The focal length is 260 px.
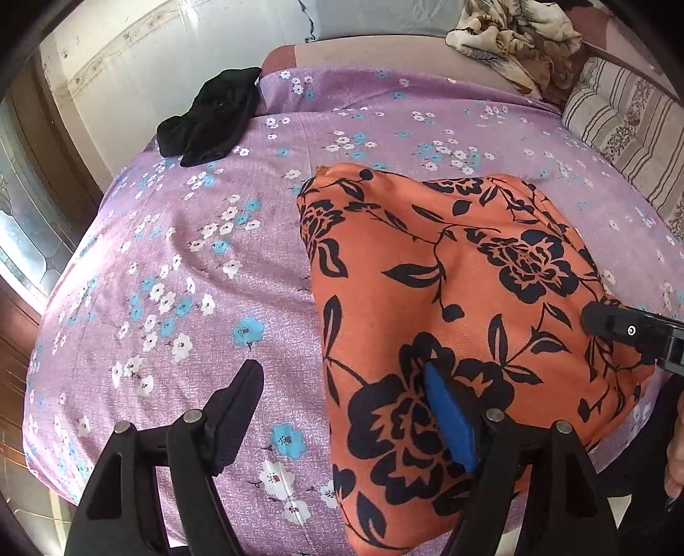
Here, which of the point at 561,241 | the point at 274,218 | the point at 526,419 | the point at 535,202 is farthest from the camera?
the point at 274,218

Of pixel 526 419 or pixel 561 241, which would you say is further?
pixel 561 241

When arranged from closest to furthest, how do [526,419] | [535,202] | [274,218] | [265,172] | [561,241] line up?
1. [526,419]
2. [561,241]
3. [535,202]
4. [274,218]
5. [265,172]

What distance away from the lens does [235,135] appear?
0.445 meters

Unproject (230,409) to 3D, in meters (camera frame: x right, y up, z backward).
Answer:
(-0.037, -0.038, -0.076)

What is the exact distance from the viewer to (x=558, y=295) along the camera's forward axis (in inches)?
4.78

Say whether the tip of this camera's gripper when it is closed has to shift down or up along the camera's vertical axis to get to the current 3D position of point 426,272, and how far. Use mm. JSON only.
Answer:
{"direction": "up", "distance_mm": 46}

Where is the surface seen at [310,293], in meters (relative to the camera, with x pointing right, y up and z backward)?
(-0.024, 0.001, -0.204)

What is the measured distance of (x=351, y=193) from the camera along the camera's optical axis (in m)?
0.194

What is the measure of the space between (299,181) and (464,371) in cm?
30.4

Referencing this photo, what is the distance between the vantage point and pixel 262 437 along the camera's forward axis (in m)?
0.144

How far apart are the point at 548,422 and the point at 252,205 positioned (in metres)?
0.346

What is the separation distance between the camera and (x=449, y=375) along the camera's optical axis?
0.306 feet

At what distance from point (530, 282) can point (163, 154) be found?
71.8cm

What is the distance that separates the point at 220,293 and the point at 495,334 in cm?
21.0

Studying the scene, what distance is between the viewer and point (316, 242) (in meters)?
0.157

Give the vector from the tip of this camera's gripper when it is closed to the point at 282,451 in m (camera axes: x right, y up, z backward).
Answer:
(-0.036, -0.062, -0.009)

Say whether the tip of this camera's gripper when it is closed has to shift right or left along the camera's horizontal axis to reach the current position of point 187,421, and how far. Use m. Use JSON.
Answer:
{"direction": "left", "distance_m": 0.048}

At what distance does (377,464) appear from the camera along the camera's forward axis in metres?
0.078

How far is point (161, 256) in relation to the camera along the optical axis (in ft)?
0.875

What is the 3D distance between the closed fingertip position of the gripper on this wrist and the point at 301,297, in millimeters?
86

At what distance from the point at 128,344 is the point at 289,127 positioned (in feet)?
1.541

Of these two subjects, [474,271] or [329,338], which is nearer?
[329,338]

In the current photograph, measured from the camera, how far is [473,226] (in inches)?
7.20

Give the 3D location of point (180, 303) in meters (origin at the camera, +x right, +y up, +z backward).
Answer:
(-0.155, -0.009, -0.220)

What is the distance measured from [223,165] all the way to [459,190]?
39.7 centimetres

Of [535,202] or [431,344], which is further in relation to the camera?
[535,202]
